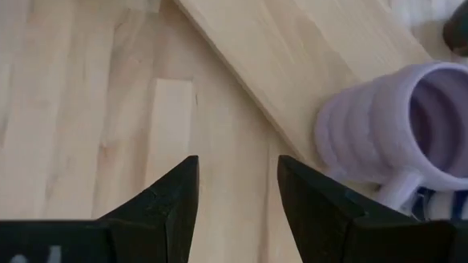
State the lateral offset of the handle with respect to the gripper tips.
Right: 10.2 cm.

What's the vertical misalignment between the gripper heading and the handle, seen in the wrist cam?
Down: 4.2 cm.

Please estimate how far the handle lies ahead of the gripper tips along its pointing axis.
3.9 cm.

